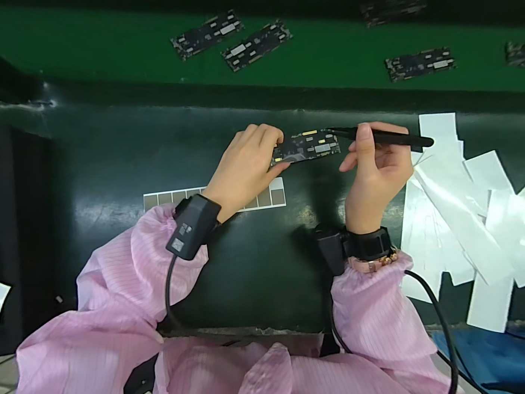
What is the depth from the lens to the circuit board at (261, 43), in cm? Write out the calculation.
Edges: (227, 64), (286, 27)
Actual size parallel to the image plane ≈ 12.0 cm
Size in pixels = √((286 − 227)² + (64 − 27)²) = 70 px
Focal length ≈ 230 px
Depth = focal length × actual size / size in pixels = 230 × 12.0 / 70 = 39.4 cm
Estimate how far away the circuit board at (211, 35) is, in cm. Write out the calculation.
Edges: (176, 51), (238, 18)
Actual size parallel to the image plane ≈ 12.2 cm
Size in pixels = √((238 − 176)² + (51 − 18)²) = 70 px
Depth = focal length × actual size / size in pixels = 230 × 12.2 / 70 = 40.1 cm
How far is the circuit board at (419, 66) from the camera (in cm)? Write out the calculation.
Edges: (387, 71), (453, 56)
Actual size parallel to the image plane ≈ 11.8 cm
Size in pixels = √((453 − 387)² + (71 − 56)²) = 68 px
Depth = focal length × actual size / size in pixels = 230 × 11.8 / 68 = 39.9 cm
